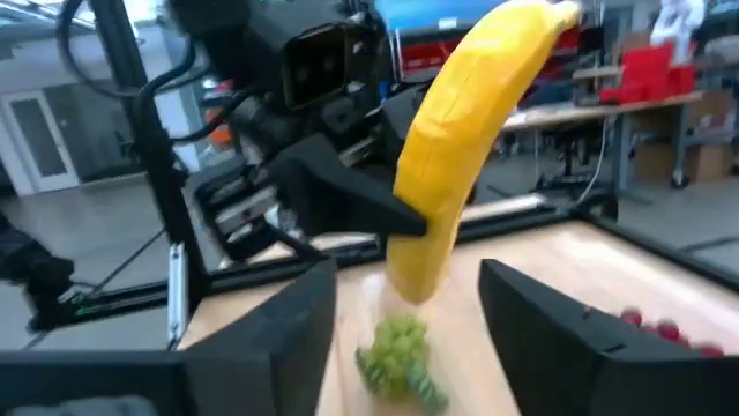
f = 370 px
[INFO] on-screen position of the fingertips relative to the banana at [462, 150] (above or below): Below.
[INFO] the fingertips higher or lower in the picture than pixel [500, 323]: Higher.
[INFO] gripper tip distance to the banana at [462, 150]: 7 centimeters.
